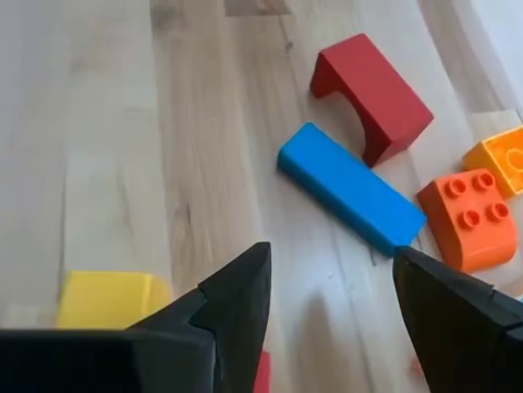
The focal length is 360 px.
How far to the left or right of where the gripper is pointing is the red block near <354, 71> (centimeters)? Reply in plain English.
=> In the left-right direction, the red block near <354, 71> is displaced from the claw by 1.6 centimeters right.
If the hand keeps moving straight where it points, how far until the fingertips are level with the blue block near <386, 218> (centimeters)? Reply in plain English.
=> Projected onto the approach axis, the distance from the fingertips to the blue block near <386, 218> comes to 5.5 centimeters.
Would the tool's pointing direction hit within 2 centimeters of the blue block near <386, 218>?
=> nope
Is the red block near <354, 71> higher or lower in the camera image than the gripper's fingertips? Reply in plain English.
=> In the camera image, the red block near <354, 71> appears higher than the gripper's fingertips.
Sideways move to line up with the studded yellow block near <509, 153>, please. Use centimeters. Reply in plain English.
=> The TCP must translate sideways to align with the studded yellow block near <509, 153>, by 9.6 centimeters right.
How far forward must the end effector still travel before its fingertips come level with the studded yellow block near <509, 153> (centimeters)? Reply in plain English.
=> The gripper's remaining advance to be level with the studded yellow block near <509, 153> is 8.3 centimeters.
